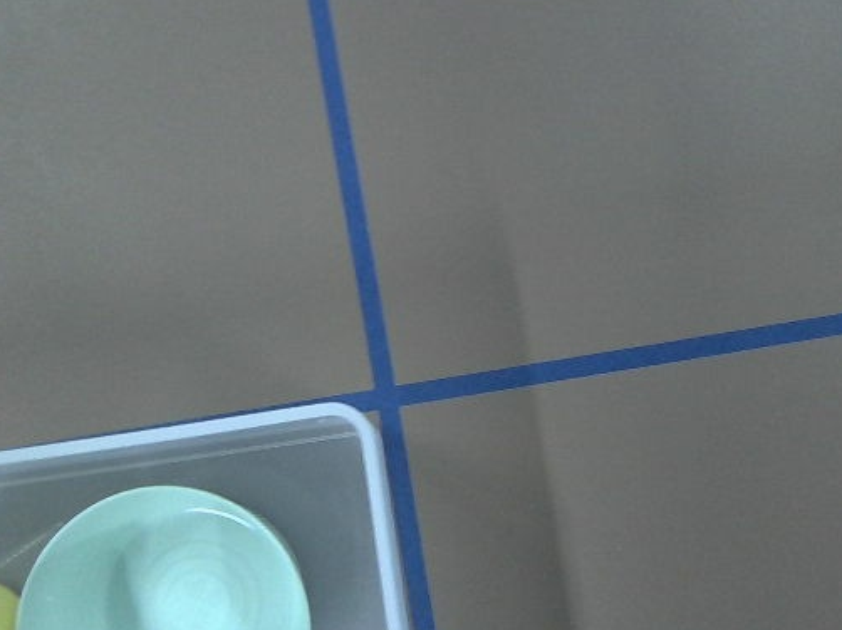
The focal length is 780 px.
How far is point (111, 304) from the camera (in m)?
0.38
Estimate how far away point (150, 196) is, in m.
0.38
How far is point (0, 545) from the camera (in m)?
0.37
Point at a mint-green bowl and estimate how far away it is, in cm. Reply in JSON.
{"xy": [163, 605], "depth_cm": 36.5}
